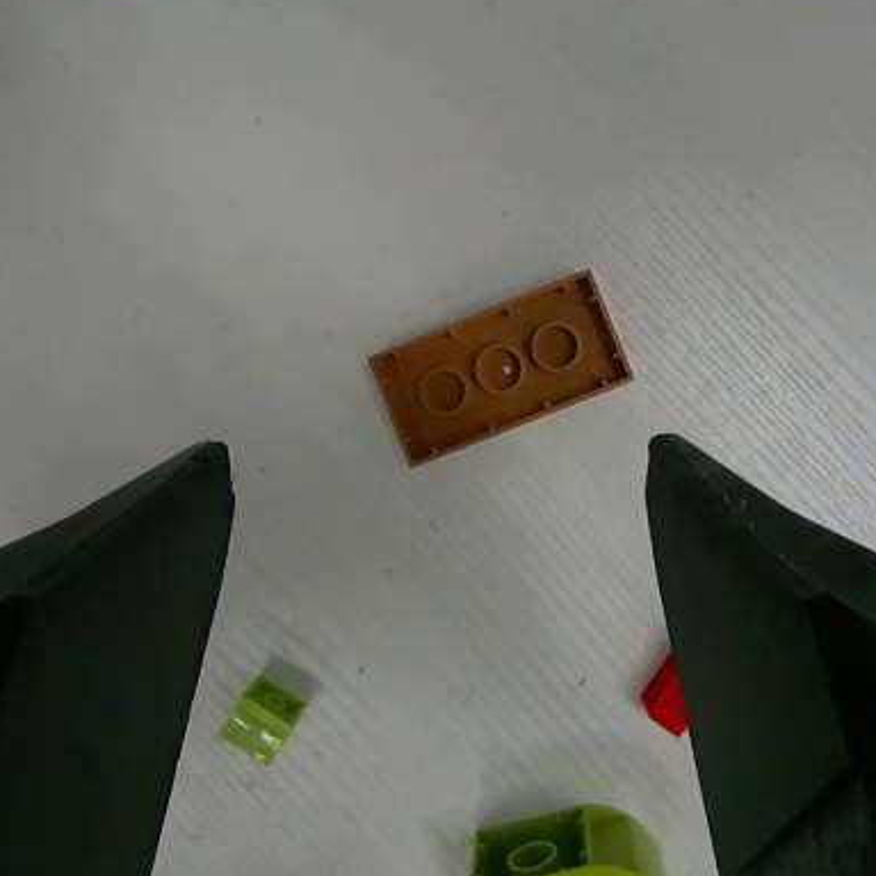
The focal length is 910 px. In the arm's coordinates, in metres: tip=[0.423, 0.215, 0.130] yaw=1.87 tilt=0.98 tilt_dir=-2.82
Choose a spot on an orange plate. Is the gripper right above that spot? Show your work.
Orange plate: at (498, 366)
Going straight down, the gripper lands at: (467, 448)
Gap right in the picture ≈ 0.009 m
Gap up in the picture ≈ 0.021 m
Picture right, in the arm's axes = (cos(yaw), sin(yaw)) = (cos(1.87), sin(1.87)) = (-0.295, 0.956)
Picture up, in the arm's axes = (-sin(yaw), cos(yaw)) = (-0.956, -0.295)
Move = gap right × picture right + gap up × picture up = 0.009 × (-0.295, 0.956) + 0.021 × (-0.956, -0.295) = (-0.023, 0.002) m
New position = tip + move = (0.423, 0.215) + (-0.023, 0.002) = (0.400, 0.217) m
Distance to move = √((-0.023)² + 0.002²) = 0.023 m
Lined up (within 0.02 m)? 0.023 ≥ 0.02, so no
